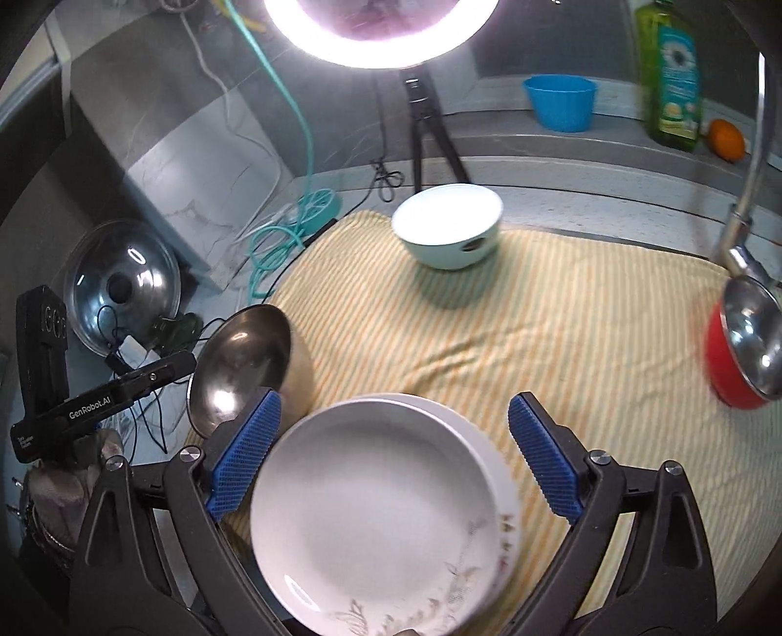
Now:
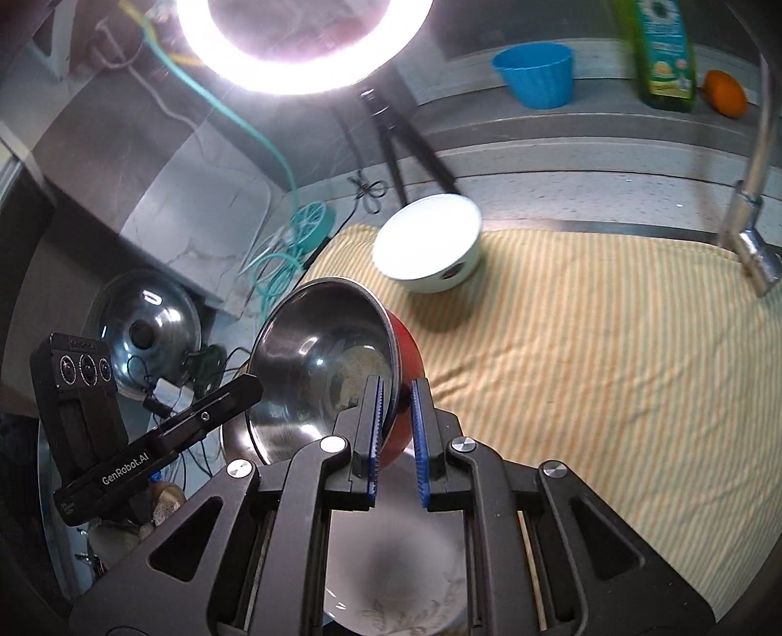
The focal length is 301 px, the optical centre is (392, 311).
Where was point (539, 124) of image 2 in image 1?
[557, 143]
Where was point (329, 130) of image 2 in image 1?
[356, 119]
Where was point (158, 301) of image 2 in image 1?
[141, 260]
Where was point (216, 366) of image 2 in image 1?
[190, 335]
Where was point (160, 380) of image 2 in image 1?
[128, 338]
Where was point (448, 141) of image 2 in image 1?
[471, 148]
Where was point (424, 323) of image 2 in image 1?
[432, 299]
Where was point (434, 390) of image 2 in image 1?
[439, 363]
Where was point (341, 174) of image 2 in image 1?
[357, 166]
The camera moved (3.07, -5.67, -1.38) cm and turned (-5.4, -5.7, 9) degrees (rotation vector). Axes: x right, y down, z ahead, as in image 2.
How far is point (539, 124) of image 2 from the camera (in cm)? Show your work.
Same point in image 1: (557, 143)
Lens distortion: too large to triangulate
Depth: about 27.1 cm
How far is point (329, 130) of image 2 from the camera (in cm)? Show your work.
Same point in image 1: (356, 119)
Lens distortion: too large to triangulate
Depth: about 40.2 cm
